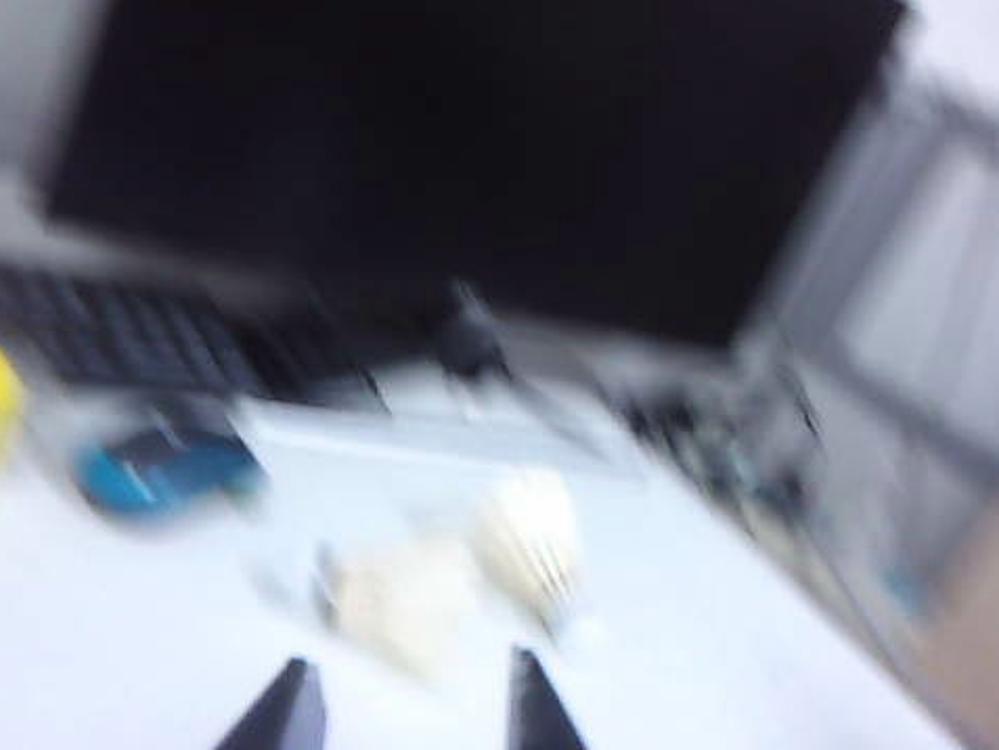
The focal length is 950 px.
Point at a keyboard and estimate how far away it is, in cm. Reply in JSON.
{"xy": [103, 329], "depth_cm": 53.0}
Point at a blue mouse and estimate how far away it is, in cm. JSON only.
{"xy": [160, 470], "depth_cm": 43.2}
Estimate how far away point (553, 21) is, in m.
0.574
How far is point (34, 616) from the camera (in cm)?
36.2
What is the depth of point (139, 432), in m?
0.441
